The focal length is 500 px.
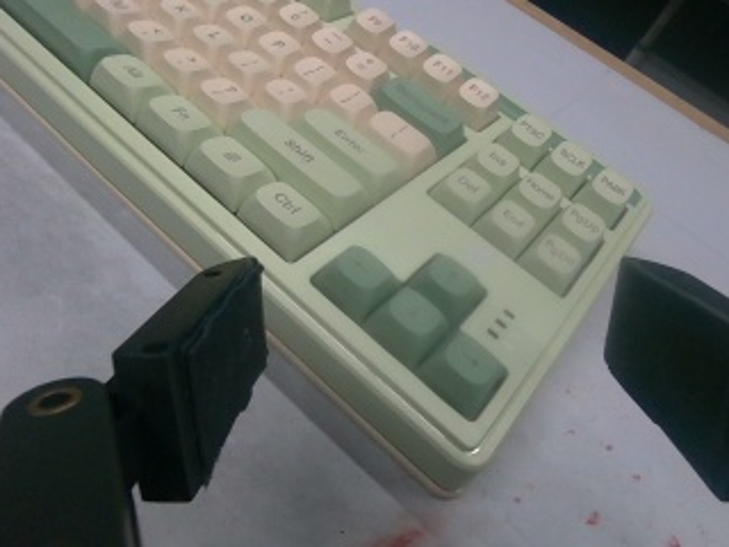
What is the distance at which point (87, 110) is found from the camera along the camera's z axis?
0.523 feet

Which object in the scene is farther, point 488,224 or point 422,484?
point 488,224

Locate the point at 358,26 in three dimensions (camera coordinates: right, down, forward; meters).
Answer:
(-0.002, -0.106, 0.212)

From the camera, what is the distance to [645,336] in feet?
0.28

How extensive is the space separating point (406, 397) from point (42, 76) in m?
0.15

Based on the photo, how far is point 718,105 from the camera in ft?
4.41

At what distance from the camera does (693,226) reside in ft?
0.85

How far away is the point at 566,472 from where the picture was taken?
14.7 centimetres

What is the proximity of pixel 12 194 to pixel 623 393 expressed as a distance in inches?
8.33

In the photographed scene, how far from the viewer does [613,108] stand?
12.73 inches

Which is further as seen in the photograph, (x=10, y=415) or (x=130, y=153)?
(x=130, y=153)

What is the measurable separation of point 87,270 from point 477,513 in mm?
130

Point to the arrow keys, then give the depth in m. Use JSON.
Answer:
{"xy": [411, 313], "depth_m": 0.132}

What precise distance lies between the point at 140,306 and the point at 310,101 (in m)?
0.09

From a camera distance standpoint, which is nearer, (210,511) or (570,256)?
(210,511)

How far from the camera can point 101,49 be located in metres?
0.17

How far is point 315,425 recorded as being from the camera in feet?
0.45

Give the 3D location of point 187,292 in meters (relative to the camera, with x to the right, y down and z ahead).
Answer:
(-0.029, 0.003, 0.084)
